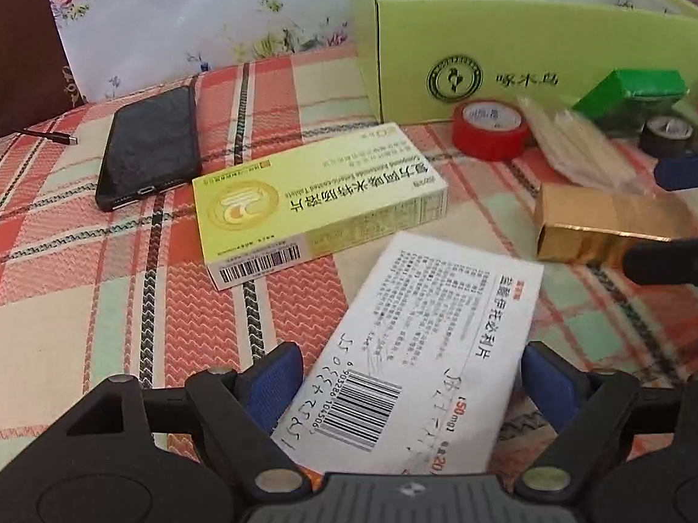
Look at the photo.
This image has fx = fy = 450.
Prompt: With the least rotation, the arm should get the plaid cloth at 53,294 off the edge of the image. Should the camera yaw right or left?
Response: Right.

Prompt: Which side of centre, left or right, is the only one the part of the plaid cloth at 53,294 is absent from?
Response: Right.

